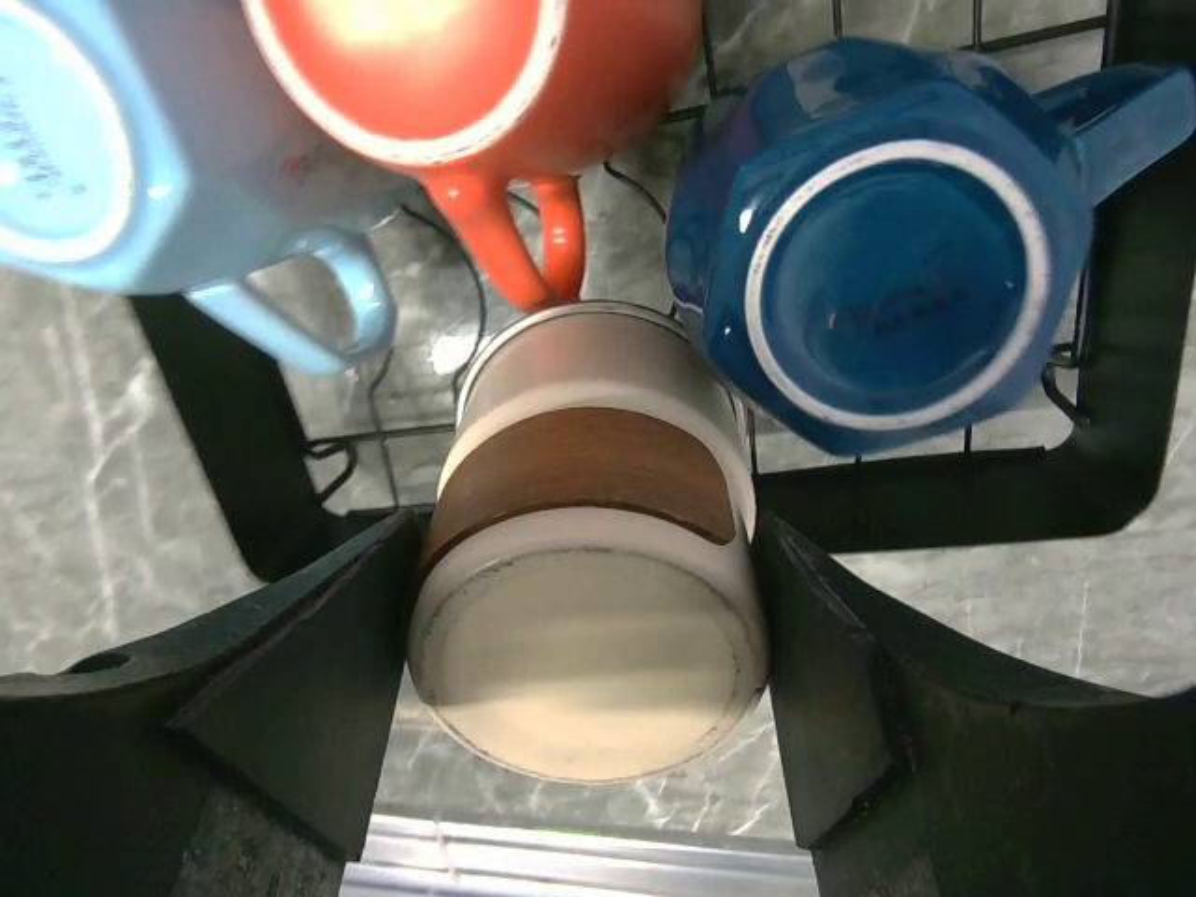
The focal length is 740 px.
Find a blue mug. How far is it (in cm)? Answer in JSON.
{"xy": [879, 242], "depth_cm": 11.4}
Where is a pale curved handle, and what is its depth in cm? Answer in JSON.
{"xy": [234, 303], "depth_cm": 17.7}
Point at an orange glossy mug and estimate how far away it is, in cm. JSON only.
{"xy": [468, 94], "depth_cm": 12.4}
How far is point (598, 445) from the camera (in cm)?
13.0
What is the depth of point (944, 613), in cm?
30.2
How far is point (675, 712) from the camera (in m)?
0.13
